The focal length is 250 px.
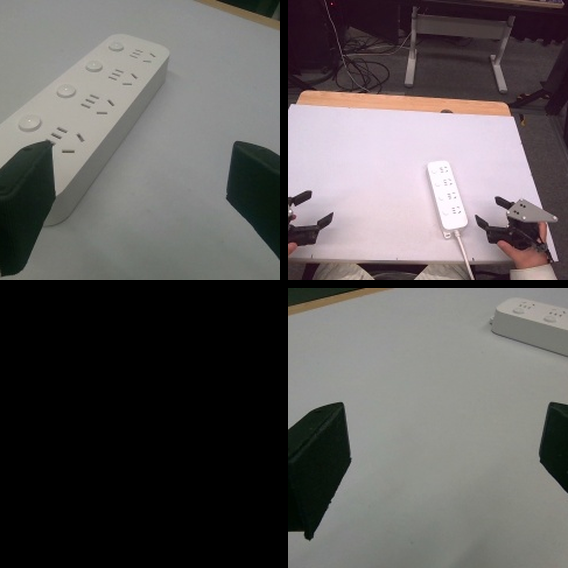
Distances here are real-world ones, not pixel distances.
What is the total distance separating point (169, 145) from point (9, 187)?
0.535 feet

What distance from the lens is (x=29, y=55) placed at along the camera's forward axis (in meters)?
0.277

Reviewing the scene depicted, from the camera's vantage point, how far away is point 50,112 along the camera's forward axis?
17.6 centimetres

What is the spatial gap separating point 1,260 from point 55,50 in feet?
0.894

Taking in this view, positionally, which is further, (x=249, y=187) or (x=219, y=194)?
(x=219, y=194)

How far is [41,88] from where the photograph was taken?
24.1cm

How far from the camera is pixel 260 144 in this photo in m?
0.234

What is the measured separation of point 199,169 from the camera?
20.4 cm

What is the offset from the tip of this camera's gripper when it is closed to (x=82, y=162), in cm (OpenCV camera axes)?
(-3.2, 0.7, 3.9)

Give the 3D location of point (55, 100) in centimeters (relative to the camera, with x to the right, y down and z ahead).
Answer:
(-6.4, -2.9, 18.5)

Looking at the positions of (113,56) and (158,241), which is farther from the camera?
(113,56)

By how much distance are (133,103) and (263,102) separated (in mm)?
155

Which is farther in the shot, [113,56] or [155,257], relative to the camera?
[113,56]

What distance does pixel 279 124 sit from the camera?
10.14 inches

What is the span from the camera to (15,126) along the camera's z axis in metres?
0.162

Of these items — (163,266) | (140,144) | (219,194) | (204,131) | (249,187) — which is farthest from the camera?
(204,131)

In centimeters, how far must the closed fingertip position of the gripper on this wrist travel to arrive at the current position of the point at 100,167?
7.4

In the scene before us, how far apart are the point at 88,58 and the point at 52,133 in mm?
98

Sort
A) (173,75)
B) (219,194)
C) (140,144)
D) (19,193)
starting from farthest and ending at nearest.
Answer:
(173,75) → (140,144) → (219,194) → (19,193)

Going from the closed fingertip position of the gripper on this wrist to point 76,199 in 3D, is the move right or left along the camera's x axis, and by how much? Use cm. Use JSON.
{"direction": "left", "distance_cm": 3.7}

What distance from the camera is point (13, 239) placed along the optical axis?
0.063 m

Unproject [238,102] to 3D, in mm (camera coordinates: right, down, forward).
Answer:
(100, -39, 272)

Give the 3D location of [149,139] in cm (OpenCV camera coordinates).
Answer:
(0.8, -0.1, 21.7)

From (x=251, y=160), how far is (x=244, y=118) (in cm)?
18.1

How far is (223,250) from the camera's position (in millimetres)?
163

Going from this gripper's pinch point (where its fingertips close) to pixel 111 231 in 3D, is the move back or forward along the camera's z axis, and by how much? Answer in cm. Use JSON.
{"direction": "forward", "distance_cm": 4.5}

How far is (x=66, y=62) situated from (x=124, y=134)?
130 mm
